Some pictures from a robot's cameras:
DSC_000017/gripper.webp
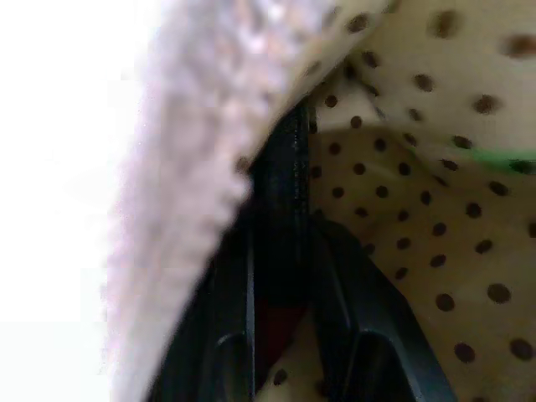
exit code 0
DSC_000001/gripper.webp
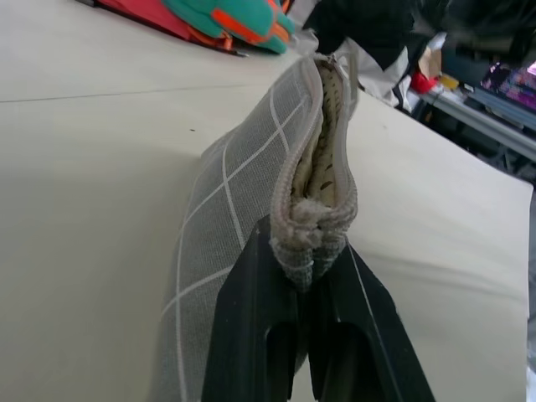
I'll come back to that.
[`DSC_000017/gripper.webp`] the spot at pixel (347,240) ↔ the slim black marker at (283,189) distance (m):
0.019
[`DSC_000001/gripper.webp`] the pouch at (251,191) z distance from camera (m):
0.121
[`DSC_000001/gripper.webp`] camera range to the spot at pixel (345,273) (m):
0.066
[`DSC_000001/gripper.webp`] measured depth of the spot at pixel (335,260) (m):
0.067
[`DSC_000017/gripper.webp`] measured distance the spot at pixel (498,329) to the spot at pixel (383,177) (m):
0.047
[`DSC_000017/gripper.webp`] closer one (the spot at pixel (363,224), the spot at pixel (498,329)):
spot at pixel (498,329)
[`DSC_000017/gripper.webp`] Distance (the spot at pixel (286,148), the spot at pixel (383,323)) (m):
0.044
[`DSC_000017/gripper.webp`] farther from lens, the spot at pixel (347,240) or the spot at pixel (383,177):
spot at pixel (383,177)
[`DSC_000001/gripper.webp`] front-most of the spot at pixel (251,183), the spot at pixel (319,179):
spot at pixel (319,179)
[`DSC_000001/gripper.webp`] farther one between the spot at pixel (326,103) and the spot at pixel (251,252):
spot at pixel (326,103)
